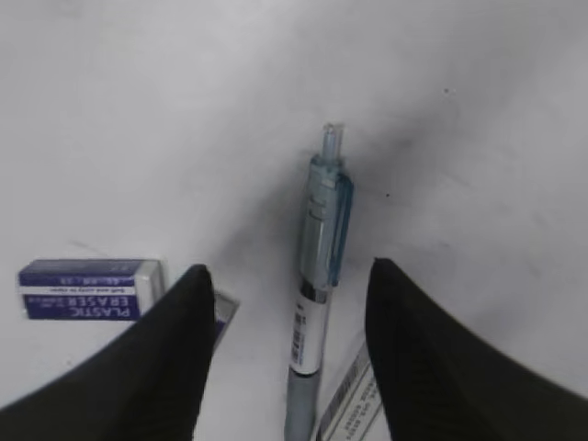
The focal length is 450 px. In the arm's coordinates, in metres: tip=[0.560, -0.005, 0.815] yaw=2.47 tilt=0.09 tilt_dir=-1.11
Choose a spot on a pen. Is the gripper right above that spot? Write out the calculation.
Pen: at (317, 239)
Spot straight below the gripper: (298, 239)
Offset right in the picture: about 0.007 m
Offset up in the picture: about 0.001 m
Picture right, in the arm's axes = (cos(yaw), sin(yaw)) = (cos(2.47), sin(2.47)) = (-0.783, 0.622)
Picture up, in the arm's axes = (-sin(yaw), cos(yaw)) = (-0.622, -0.783)
Move = offset right * picture right + offset up * picture up = 0.007 * (-0.783, 0.622) + 0.001 * (-0.622, -0.783) = (-0.006, 0.004) m
Goal = tip + move = (0.560, -0.005) + (-0.006, 0.004) = (0.554, -0.001) m
Length of the move = sqrt((-0.006)^2 + 0.004^2) = 0.007 m
Lined up (within 0.02 m)? 0.007 < 0.02, so yes
